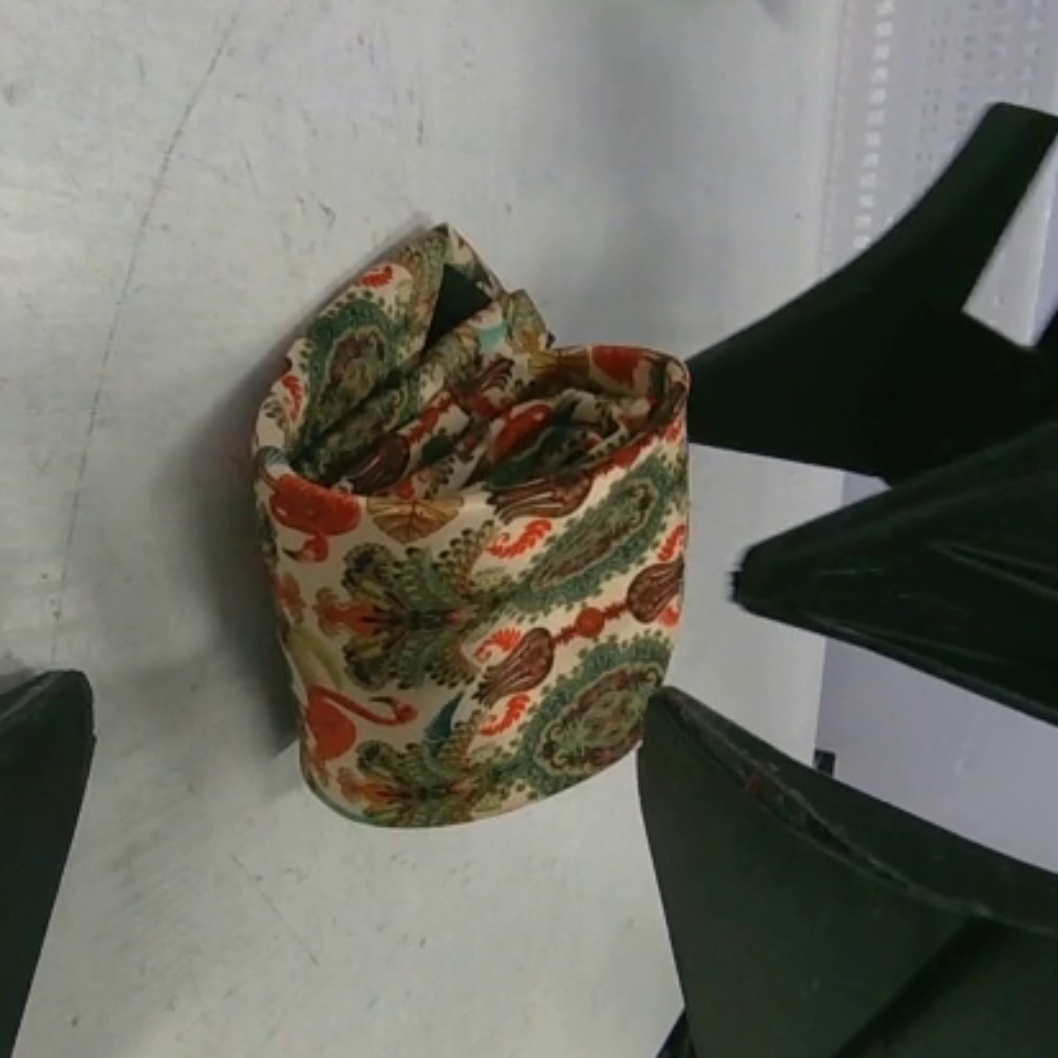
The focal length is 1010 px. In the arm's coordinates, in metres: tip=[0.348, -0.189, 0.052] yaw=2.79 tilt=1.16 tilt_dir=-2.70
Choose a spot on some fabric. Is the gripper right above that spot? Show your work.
Fabric: pixel (459, 587)
Spot straight below the gripper: (168, 666)
Error right in the image ≈ 0.020 m
Error up in the image ≈ 0.016 m
Image right, in the arm's axes = (cos(yaw), sin(yaw)) = (cos(2.79), sin(2.79)) = (-0.939, 0.344)
Image up, in the arm's axes = (-sin(yaw), cos(yaw)) = (-0.344, -0.939)
Move = error right × image right + error up × image up = 0.020 × (-0.939, 0.344) + 0.016 × (-0.344, -0.939) = (-0.024, -0.008) m
New position = tip + move = (0.348, -0.189) + (-0.024, -0.008) = (0.324, -0.197) m
Length of the move = √((-0.024)² + (-0.008)²) = 0.025 m
Lined up (within 0.02 m)? 0.025 ≥ 0.02, so no
